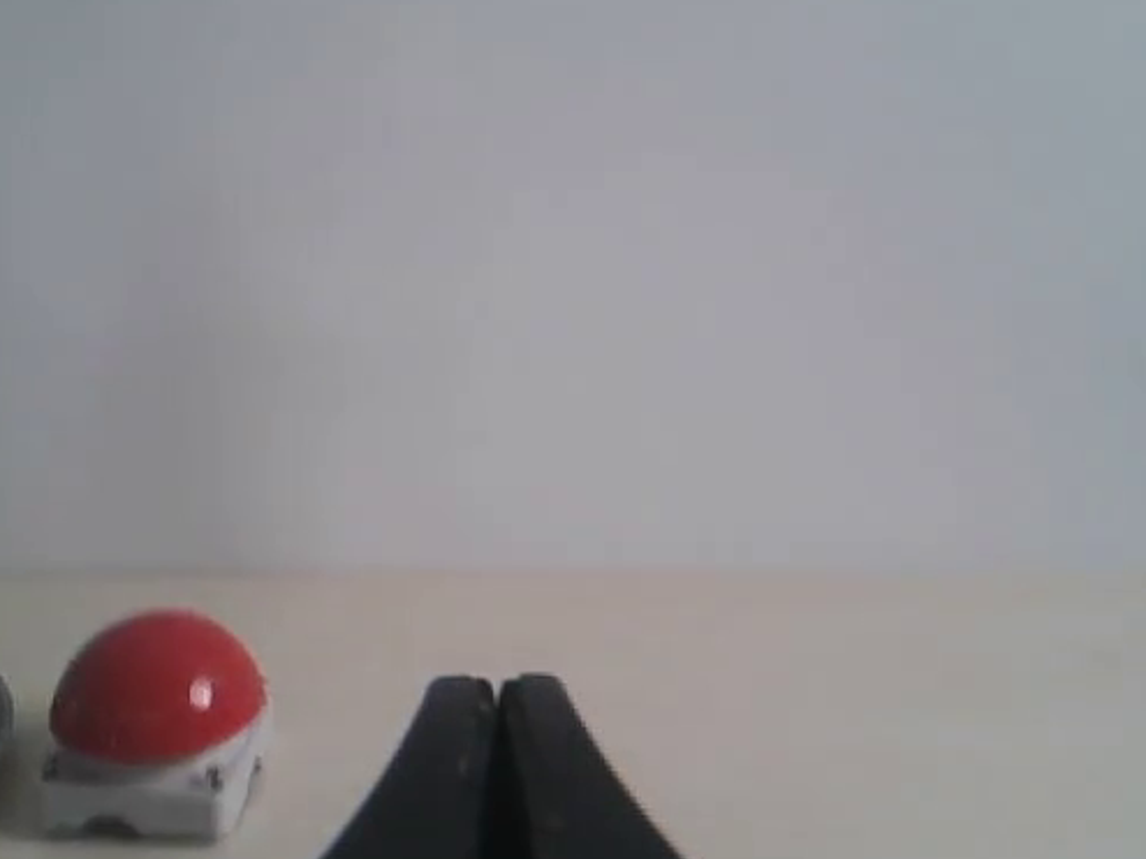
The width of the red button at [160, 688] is 0.086 meters.
